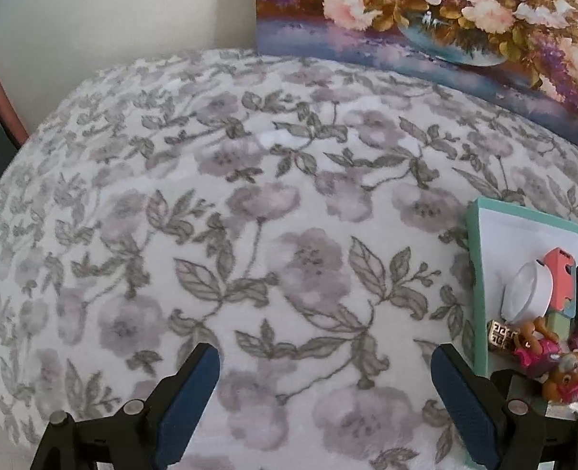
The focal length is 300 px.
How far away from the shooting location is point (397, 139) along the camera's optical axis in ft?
0.992

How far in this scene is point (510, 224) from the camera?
0.232 metres

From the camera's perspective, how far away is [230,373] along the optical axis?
0.197 m

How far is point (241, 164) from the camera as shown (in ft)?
0.985

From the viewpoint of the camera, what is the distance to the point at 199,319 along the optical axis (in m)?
0.220

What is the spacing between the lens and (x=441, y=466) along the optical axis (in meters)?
0.142

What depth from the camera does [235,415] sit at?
180 millimetres

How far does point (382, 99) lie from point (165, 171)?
283 millimetres

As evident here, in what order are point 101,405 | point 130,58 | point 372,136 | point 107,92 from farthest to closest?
point 130,58
point 107,92
point 372,136
point 101,405

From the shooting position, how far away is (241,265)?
241mm

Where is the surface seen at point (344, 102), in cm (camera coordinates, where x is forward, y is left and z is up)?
(34.6, -6.6, 17.2)

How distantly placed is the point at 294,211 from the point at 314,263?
54 millimetres

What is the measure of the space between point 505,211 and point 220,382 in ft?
0.956

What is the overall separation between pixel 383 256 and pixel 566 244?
226 mm

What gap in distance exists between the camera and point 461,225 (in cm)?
24.4

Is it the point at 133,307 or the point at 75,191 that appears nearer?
the point at 133,307

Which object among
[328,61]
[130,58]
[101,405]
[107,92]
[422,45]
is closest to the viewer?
[101,405]

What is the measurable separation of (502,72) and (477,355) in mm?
412

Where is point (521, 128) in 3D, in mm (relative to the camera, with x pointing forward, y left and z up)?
(321, -343, 176)

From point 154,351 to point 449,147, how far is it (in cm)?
36.6

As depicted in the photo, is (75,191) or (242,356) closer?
(242,356)

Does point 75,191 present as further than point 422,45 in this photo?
No

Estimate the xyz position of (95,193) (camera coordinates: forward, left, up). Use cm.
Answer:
(30.8, 24.3, 5.8)
